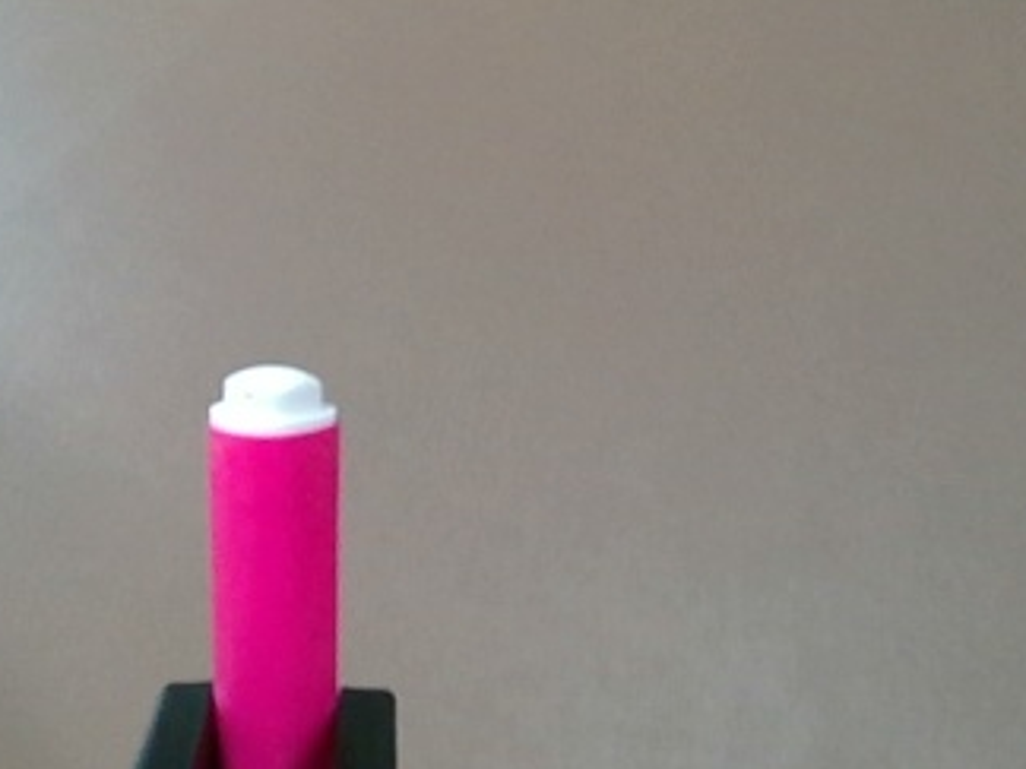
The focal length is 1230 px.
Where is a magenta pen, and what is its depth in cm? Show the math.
Location: (277, 634)
Opposite edges: (216, 723), (334, 723)
Apparent span = 334 − 216 = 118 px
Actual span ≈ 1.4 cm
Distance = focal length × actual span / apparent span = 1230 × 1.4 / 118 = 14.6 cm
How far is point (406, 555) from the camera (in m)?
0.357
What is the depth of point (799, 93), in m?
0.417
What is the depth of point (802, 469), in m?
0.335
